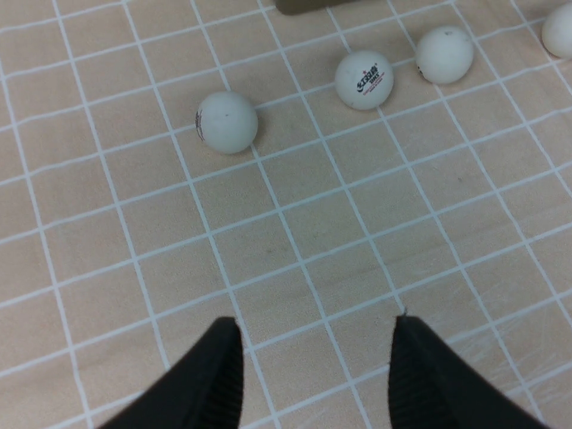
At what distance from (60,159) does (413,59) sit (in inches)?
10.25

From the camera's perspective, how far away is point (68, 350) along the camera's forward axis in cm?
31.7

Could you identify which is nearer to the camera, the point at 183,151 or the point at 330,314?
the point at 330,314

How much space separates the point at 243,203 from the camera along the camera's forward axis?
0.355 metres

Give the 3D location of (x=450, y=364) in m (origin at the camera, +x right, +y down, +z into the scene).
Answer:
(0.028, 0.026, 0.091)

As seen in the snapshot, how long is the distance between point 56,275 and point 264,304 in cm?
12.7

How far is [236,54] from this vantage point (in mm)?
399

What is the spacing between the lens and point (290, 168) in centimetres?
36.6

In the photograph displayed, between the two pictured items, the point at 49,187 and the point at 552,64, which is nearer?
the point at 49,187

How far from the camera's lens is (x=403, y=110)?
38.6 cm

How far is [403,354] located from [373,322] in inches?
9.05

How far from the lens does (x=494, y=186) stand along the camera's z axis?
0.366 metres

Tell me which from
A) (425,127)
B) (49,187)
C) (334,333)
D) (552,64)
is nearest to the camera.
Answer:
(334,333)

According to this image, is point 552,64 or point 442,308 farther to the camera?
point 552,64

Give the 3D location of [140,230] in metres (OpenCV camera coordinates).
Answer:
(-0.092, 0.010, 0.346)

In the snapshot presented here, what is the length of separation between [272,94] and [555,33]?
210mm

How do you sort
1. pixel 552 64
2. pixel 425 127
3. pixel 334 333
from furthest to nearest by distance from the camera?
pixel 552 64
pixel 425 127
pixel 334 333

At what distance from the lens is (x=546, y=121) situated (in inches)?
15.21

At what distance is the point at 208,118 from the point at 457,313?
19.7cm

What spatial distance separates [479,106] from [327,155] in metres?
0.121

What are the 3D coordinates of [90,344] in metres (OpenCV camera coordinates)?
(-0.114, 0.076, 0.319)

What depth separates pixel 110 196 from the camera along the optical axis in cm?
35.4

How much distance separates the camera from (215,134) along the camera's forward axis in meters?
0.341
